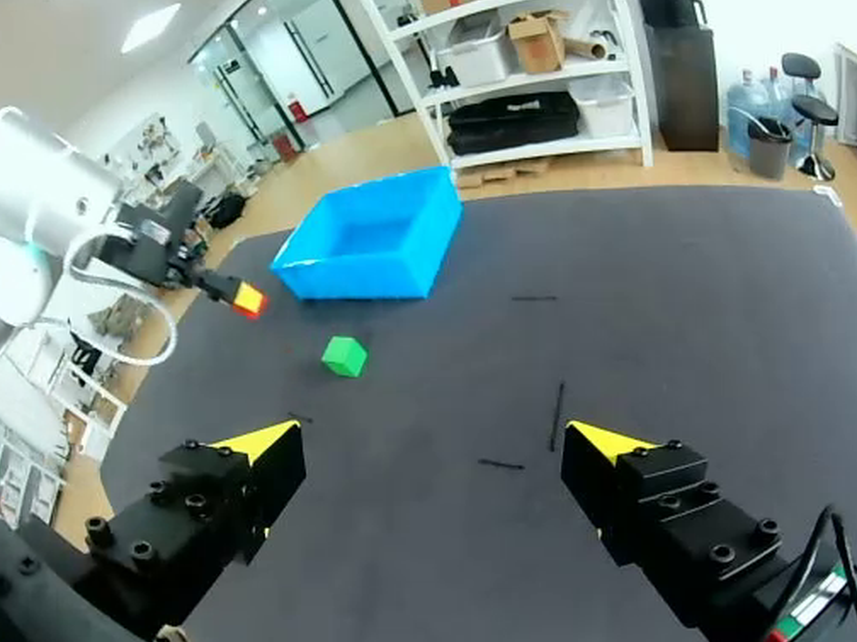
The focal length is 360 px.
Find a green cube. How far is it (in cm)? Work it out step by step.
Pixel: (342, 354)
Edge pixels: (325, 346), (365, 366)
Apparent span = √((365 − 325)² + (366 − 346)²) = 45 px
True span ≈ 4.7 cm
Distance = focal length × true span / apparent span = 360 × 4.7 / 45 = 37.6 cm
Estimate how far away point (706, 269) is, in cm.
28.2
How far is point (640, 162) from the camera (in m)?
1.55
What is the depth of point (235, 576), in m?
0.24
